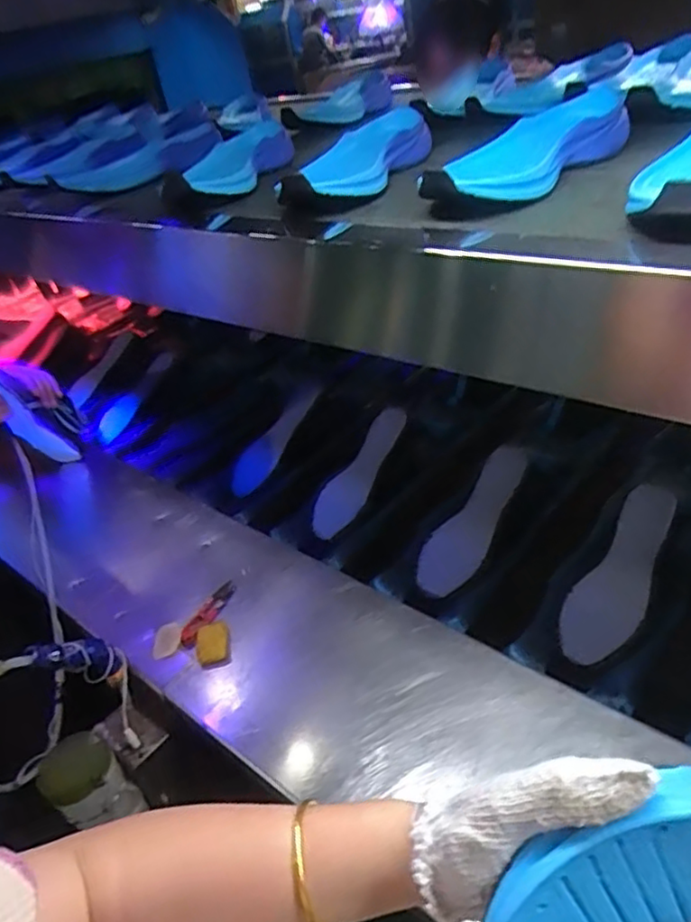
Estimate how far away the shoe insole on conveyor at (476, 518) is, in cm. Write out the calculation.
Edge pixels: (526, 455), (423, 592)
Actual span ≈ 22.1 cm
Span in the image = sqrt((526 - 423)^2 + (592 - 455)^2) = 171 px
Focal length ≈ 640 px
Distance from the camera = focal length * actual span / span in the image = 640 * 22.1 / 171 = 82.7 cm
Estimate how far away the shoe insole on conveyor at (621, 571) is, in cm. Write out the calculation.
Edge pixels: (673, 494), (572, 662)
Actual span ≈ 22.1 cm
Span in the image = sqrt((673 - 572)^2 + (662 - 494)^2) = 196 px
Distance from the camera = focal length * actual span / span in the image = 640 * 22.1 / 196 = 72.2 cm
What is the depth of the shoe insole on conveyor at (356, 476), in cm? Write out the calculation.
Edge pixels: (405, 413), (314, 533)
Actual span ≈ 22.6 cm
Span in the image = sqrt((405 - 314)^2 + (533 - 413)^2) = 151 px
Distance from the camera = focal length * actual span / span in the image = 640 * 22.6 / 151 = 95.8 cm
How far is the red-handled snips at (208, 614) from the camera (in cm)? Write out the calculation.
Edge pixels: (233, 583), (181, 645)
Actual span ≈ 9.9 cm
Span in the image = sqrt((233 - 181)^2 + (645 - 583)^2) = 81 px
Distance from the camera = focal length * actual span / span in the image = 640 * 9.9 / 81 = 78.2 cm
